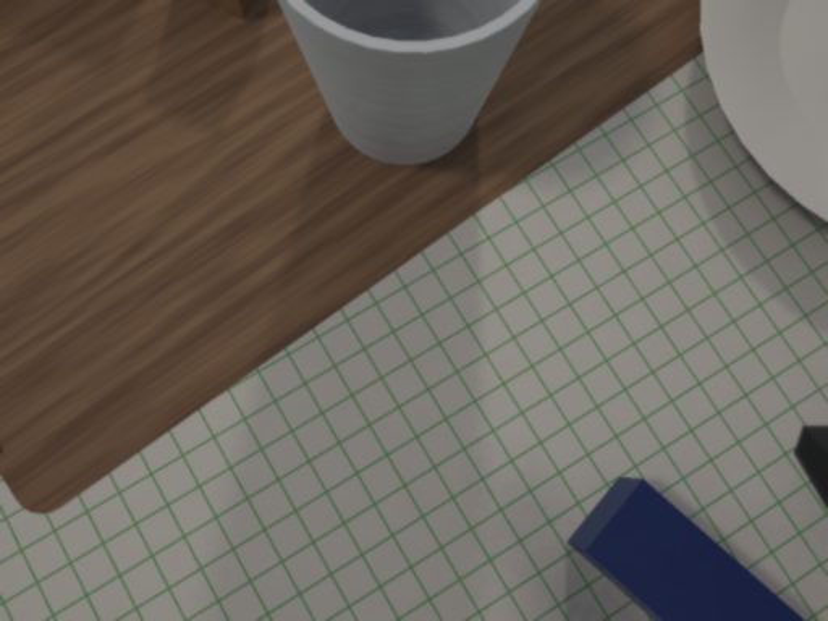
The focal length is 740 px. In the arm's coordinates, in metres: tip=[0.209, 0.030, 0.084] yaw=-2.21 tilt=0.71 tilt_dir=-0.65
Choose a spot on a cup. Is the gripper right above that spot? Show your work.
Cup: at (406, 78)
Where the gripper would land if lowered straight down: (395, 451)
Error right in the image ~ 0.002 m
Error up in the image ~ 0.098 m
Image right, in the arm's axes = (cos(yaw), sin(yaw)) = (cos(-2.21), sin(-2.21)) = (-0.597, -0.803)
Image up, in the arm's axes = (-sin(yaw), cos(yaw)) = (0.803, -0.597)
Move = error right * image right + error up * image up = 0.002 * (-0.597, -0.803) + 0.098 * (0.803, -0.597) = (0.078, -0.060) m
Target = tip + move = (0.209, 0.030) + (0.078, -0.060) = (0.287, -0.030) m
Length of the move = sqrt(0.078**2 + (-0.060)**2) = 0.098 m
Lined up (within 0.02 m)? 0.098 >= 0.02, so no
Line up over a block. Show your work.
Block: at (670, 560)
Where the gripper would land if lowered straight down: (395, 451)
Error right in the image ~ 0.088 m
Error up in the image ~ -0.034 m
Image right, in the arm's axes = (cos(yaw), sin(yaw)) = (cos(-2.21), sin(-2.21)) = (-0.597, -0.803)
Image up, in the arm's axes = (-sin(yaw), cos(yaw)) = (0.803, -0.597)
Move = error right * image right + error up * image up = 0.088 * (-0.597, -0.803) + (-0.034) * (0.803, -0.597) = (-0.080, -0.050) m
Target = tip + move = (0.209, 0.030) + (-0.080, -0.050) = (0.129, -0.020) m
Length of the move = sqrt((-0.080)**2 + (-0.050)**2) = 0.094 m
Lined up to begin with (within 0.02 m)? 0.094 >= 0.02, so no
